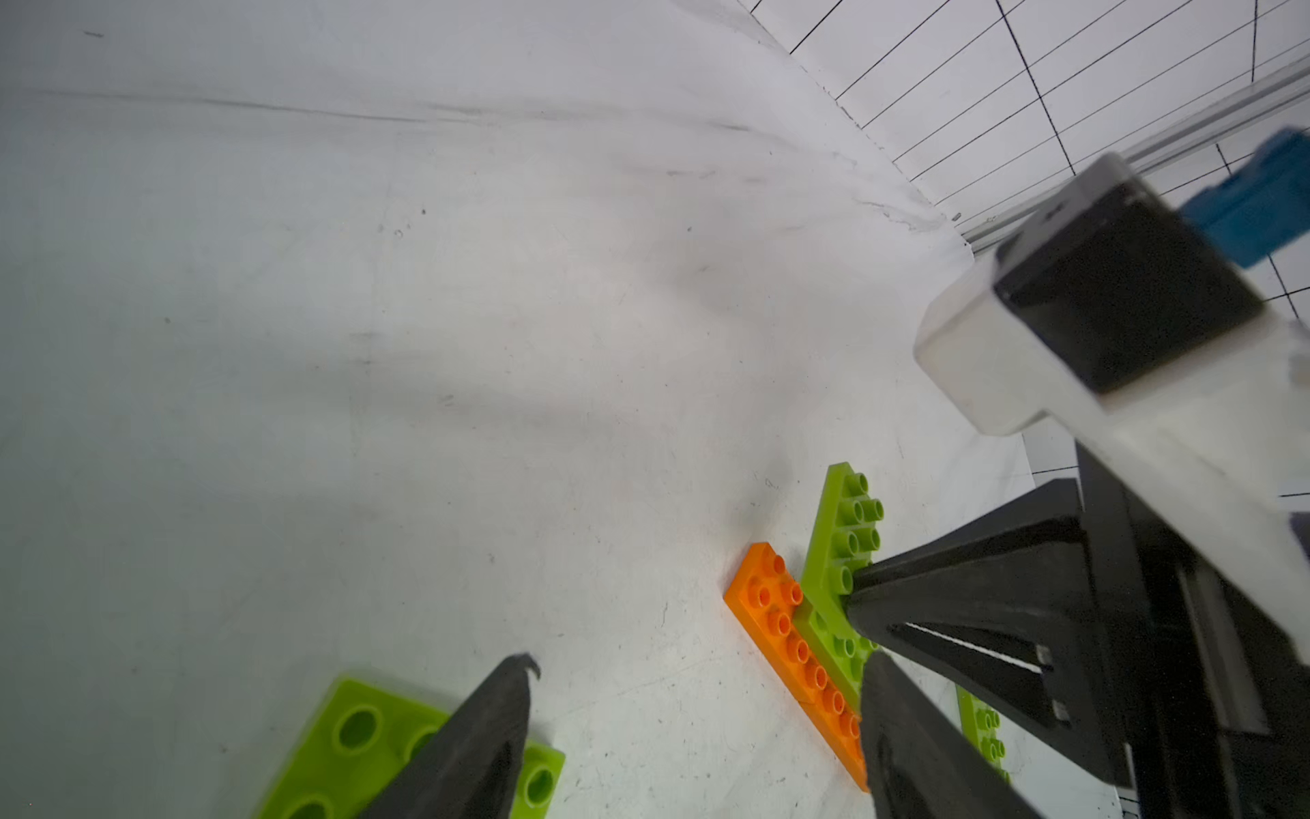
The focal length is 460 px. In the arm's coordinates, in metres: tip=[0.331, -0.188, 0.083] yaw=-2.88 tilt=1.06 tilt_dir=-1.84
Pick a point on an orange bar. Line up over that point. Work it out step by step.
Orange bar: pixel (761, 598)
Spot straight below the gripper: (527, 650)
Gap right in the image ≈ 0.103 m
Gap up in the image ≈ 0.015 m
Image right, in the arm's axes = (cos(yaw), sin(yaw)) = (cos(-2.88), sin(-2.88)) = (-0.966, -0.259)
Image up, in the arm's axes = (-sin(yaw), cos(yaw)) = (0.259, -0.966)
Move = gap right × image right + gap up × image up = 0.103 × (-0.966, -0.259) + 0.015 × (0.259, -0.966) = (-0.096, -0.041) m
Goal = tip + move = (0.331, -0.188) + (-0.096, -0.041) = (0.235, -0.229) m
Length of the move = √((-0.096)² + (-0.041)²) = 0.104 m
Already lined up (within 0.02 m)? 0.104 ≥ 0.02, so no
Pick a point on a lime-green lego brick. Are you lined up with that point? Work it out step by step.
Lime-green lego brick: pixel (843, 541)
Spot straight below the gripper: (527, 650)
Gap right in the image ≈ 0.110 m
Gap up in the image ≈ 0.035 m
Image right, in the arm's axes = (cos(yaw), sin(yaw)) = (cos(-2.88), sin(-2.88)) = (-0.966, -0.259)
Image up, in the arm's axes = (-sin(yaw), cos(yaw)) = (0.259, -0.966)
Move = gap right × image right + gap up × image up = 0.110 × (-0.966, -0.259) + 0.035 × (0.259, -0.966) = (-0.097, -0.062) m
Goal = tip + move = (0.331, -0.188) + (-0.097, -0.062) = (0.234, -0.250) m
Length of the move = √((-0.097)² + (-0.062)²) = 0.115 m
Lined up (within 0.02 m)? 0.115 ≥ 0.02, so no
